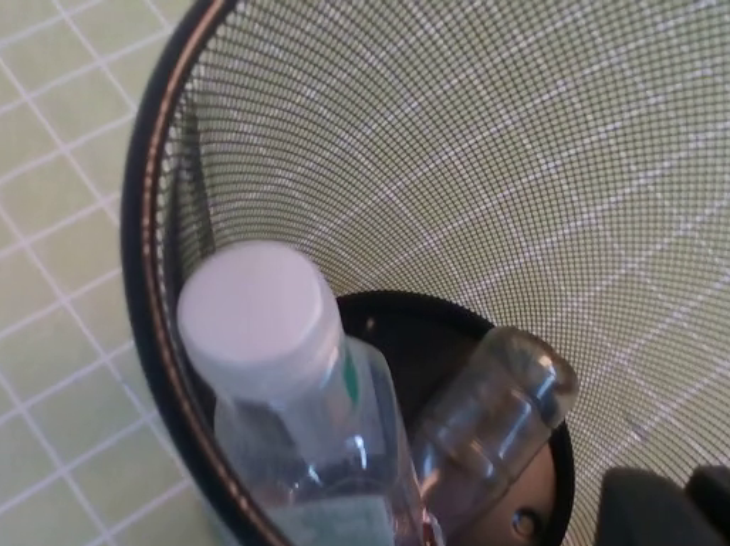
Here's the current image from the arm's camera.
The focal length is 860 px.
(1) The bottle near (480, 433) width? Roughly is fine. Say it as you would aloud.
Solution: two inches
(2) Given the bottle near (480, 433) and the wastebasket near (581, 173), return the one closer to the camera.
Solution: the bottle
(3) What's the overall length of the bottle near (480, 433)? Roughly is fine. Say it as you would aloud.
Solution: four inches
